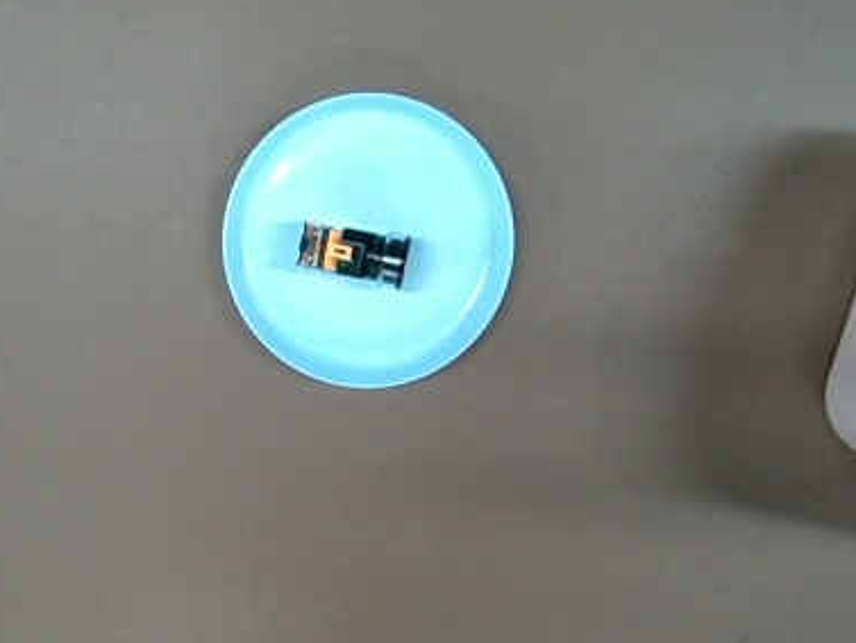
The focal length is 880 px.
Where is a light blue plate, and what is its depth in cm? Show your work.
Pixel: (384, 164)
Opposite edges: (368, 94), (368, 387)
Size in pixels = 387 − 94 = 293 px
Actual size ≈ 18.6 cm
Distance = focal length × actual size / size in pixels = 880 × 18.6 / 293 = 55.9 cm
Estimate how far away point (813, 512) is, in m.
0.61
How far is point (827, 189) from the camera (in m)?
0.57
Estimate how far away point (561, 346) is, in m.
0.59
